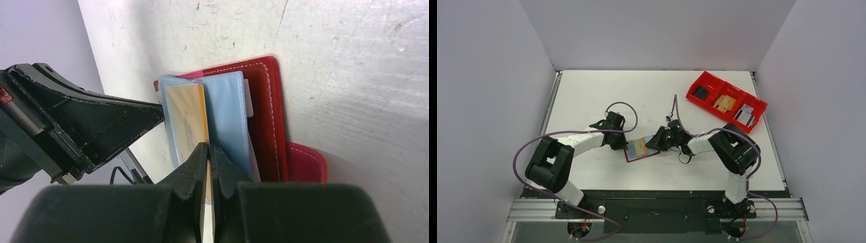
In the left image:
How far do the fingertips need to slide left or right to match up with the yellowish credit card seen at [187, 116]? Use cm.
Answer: Measured sideways from the fingers, the position of the yellowish credit card seen at [187, 116] is 1.6 cm to the left.
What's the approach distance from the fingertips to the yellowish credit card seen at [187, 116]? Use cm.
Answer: The forward offset of the yellowish credit card seen at [187, 116] from the gripper's fingertips along the gripper's pointing direction is 2.9 cm.
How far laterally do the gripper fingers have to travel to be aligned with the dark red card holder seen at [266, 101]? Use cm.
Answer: The lateral shift required before the jaws line up with the dark red card holder seen at [266, 101] is 2.9 cm to the right.
